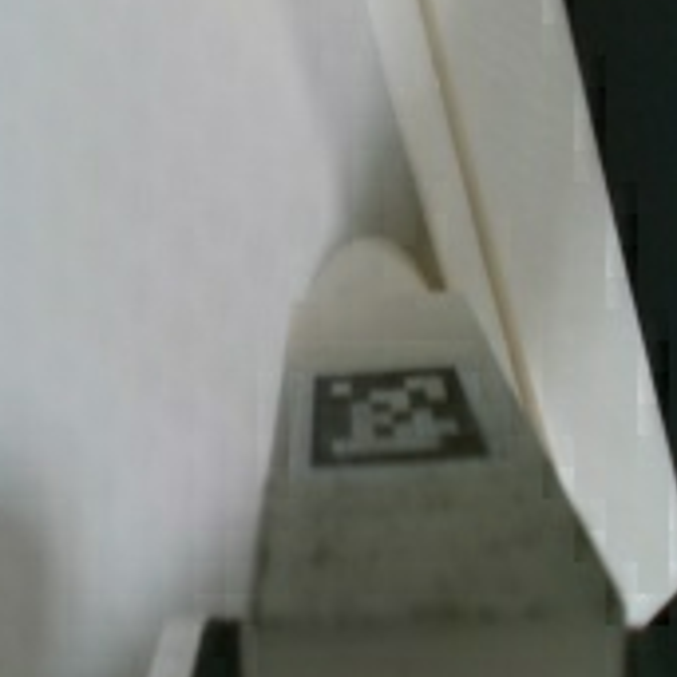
**Estimate how far from the lens point 623,211 is.**
About 14.1 centimeters.

**Who's closer to the camera, point 611,160 or point 556,306?**
Point 556,306.

**How far does point 643,77 lie from the point of view of this shot?**
About 13.8 centimeters.

**Is point 89,346 less than 6 centimeters away from where the picture was taken? Answer yes or no.**
No.

**Looking at this photo, what's the depth of point 215,77?**
About 13.4 centimeters.

**distance from point 623,211 to point 643,77?**
About 1.7 centimeters.

